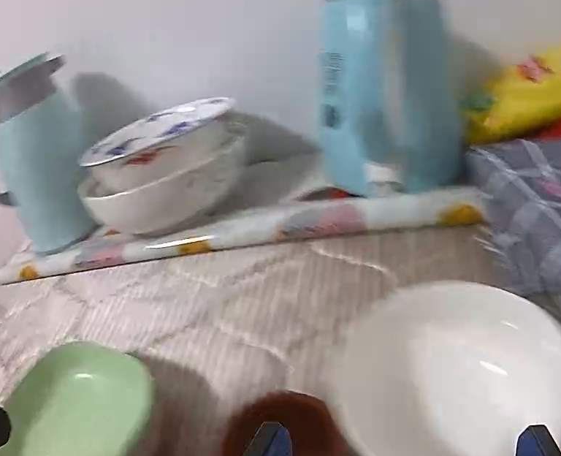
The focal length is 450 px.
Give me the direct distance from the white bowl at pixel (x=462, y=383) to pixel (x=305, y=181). Best guess: 32.1cm.
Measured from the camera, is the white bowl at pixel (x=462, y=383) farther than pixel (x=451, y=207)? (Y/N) N
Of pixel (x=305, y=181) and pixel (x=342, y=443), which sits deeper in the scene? Pixel (x=305, y=181).
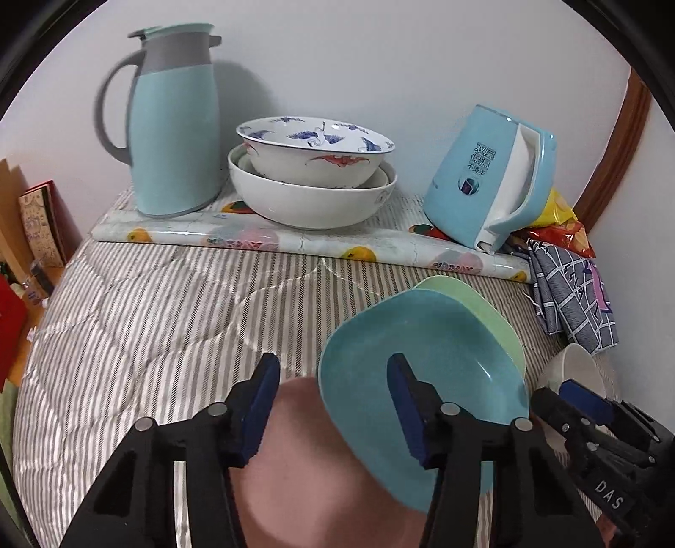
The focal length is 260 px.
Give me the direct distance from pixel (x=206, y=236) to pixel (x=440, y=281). Best guess: 24.0cm.
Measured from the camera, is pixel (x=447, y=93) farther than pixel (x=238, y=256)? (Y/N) Y
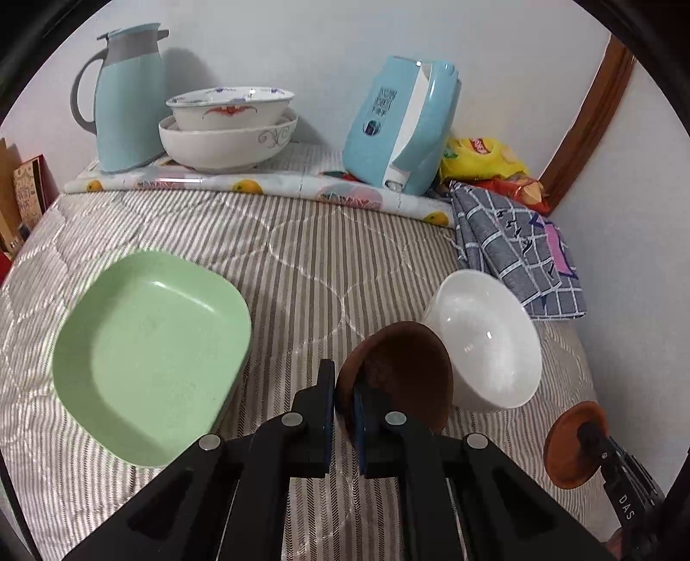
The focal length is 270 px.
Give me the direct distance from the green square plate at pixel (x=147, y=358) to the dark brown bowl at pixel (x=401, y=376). Best guess: 17.3cm.
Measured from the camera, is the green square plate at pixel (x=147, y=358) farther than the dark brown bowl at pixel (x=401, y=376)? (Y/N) Y
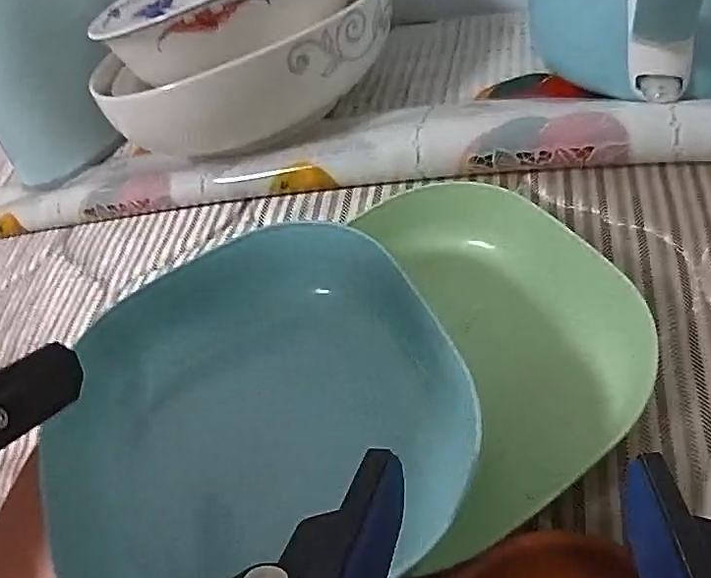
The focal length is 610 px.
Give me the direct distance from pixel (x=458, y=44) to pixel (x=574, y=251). Best guess: 23.1cm.
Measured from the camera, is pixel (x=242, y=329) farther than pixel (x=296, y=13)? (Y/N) N
